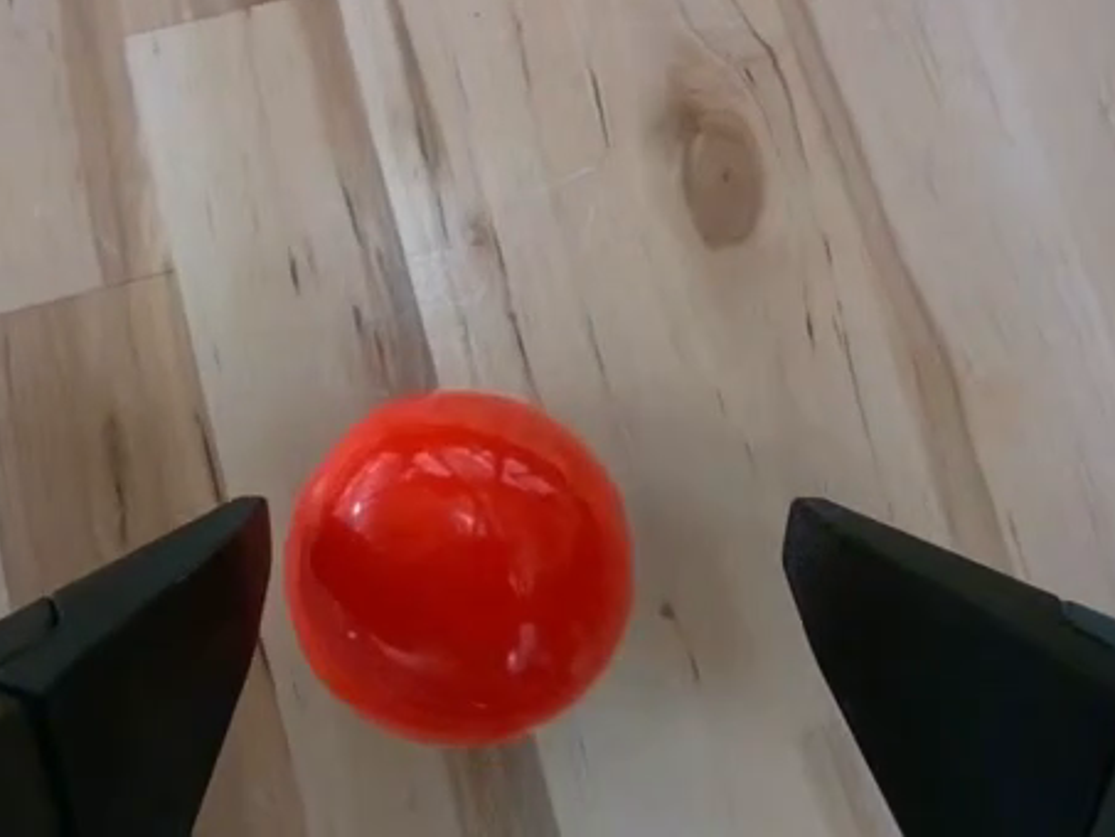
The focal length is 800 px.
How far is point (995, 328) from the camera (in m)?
0.157
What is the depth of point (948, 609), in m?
0.076
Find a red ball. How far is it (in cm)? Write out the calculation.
Location: (461, 562)
Endpoints: (457, 392), (457, 744)
Size in the image = 744 - 392 = 352 px
Actual size ≈ 5.3 cm
Distance = focal length * actual size / size in the image = 800 * 5.3 / 352 = 12.0 cm
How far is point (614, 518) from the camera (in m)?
0.122
